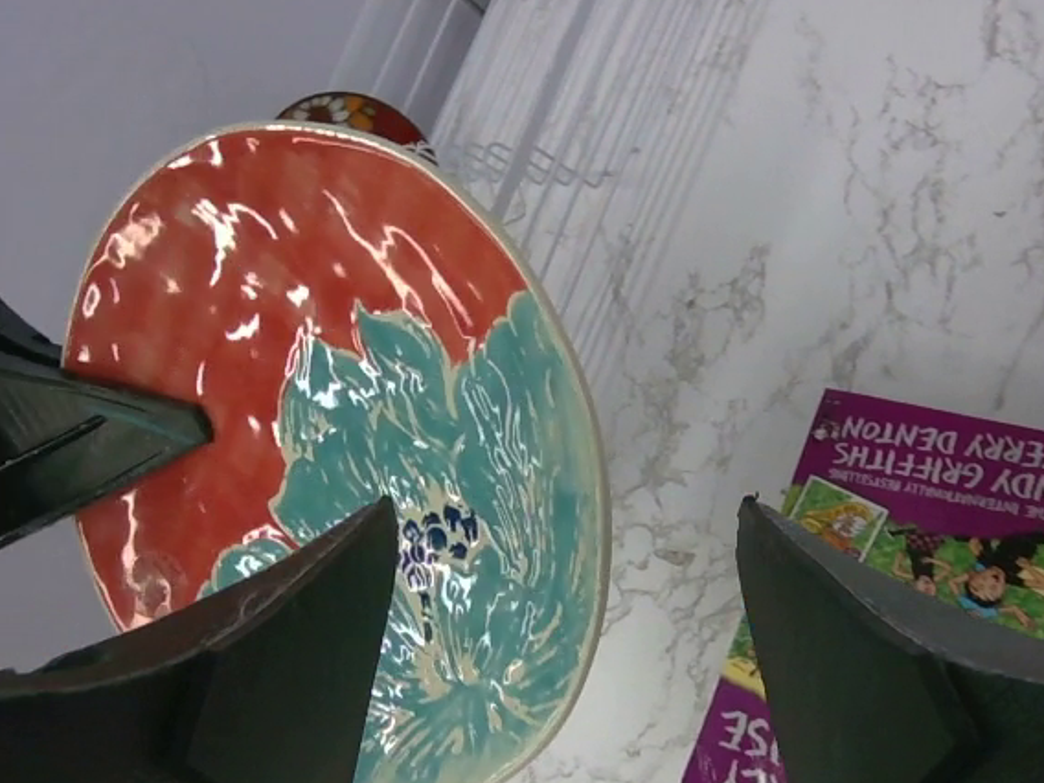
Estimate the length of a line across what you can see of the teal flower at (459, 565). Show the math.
Real size ≈ 13.6 cm
Endpoints: (390, 314), (513, 761)
Apparent size = sqrt((513 - 390)^2 + (761 - 314)^2) = 464 px
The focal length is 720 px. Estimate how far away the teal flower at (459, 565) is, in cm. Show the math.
Depth = focal length * real size / apparent size = 720 * 13.6 / 464 = 21.1 cm
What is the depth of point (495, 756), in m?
0.211
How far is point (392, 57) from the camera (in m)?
0.723
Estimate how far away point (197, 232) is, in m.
0.232
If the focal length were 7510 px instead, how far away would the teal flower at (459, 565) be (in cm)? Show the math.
Depth = focal length * real size / apparent size = 7510 * 13.6 / 464 = 220.1 cm
